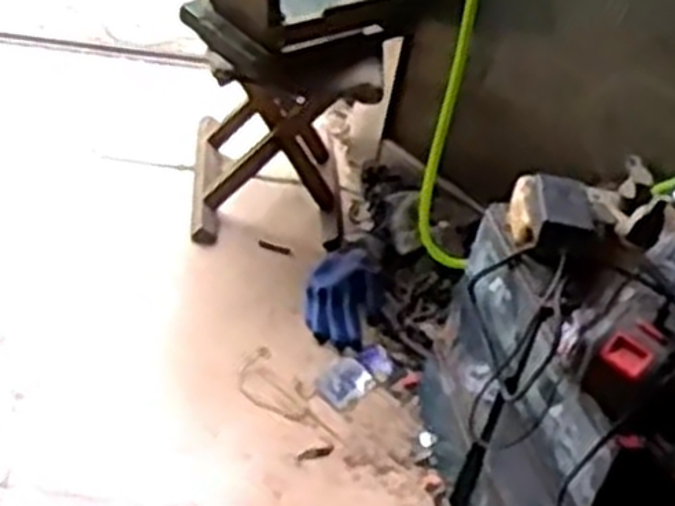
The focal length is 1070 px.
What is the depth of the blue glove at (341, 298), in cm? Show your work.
Opposite edges: (342, 247), (342, 351)
True span ≈ 13.3 cm
Span in the image = 351 - 247 = 104 px
Distance = focal length × true span / span in the image = 1070 × 13.3 / 104 = 136.8 cm
